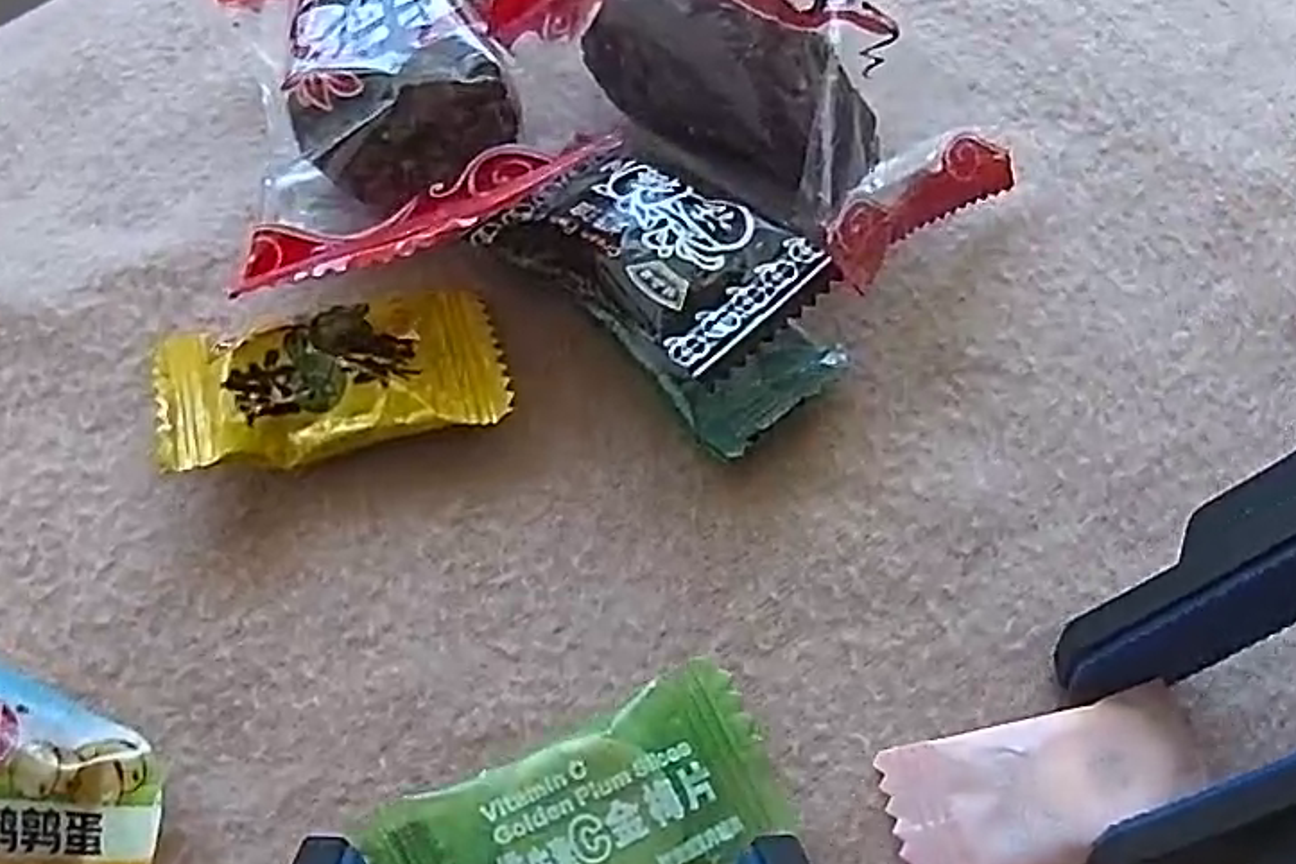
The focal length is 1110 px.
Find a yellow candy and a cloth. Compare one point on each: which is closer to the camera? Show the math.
Yellow candy: at (323, 380), depth ≈ 14.7 cm
Cloth: at (1112, 22), depth ≈ 18.1 cm
Depths: 14.7 < 18.1
Closer to the camera: yellow candy
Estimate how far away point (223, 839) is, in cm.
12.6
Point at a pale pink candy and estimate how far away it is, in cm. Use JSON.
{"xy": [1004, 811], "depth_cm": 12.4}
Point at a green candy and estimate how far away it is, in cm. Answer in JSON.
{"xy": [592, 829], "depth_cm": 12.5}
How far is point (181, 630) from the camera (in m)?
0.14
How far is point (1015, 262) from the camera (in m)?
0.16
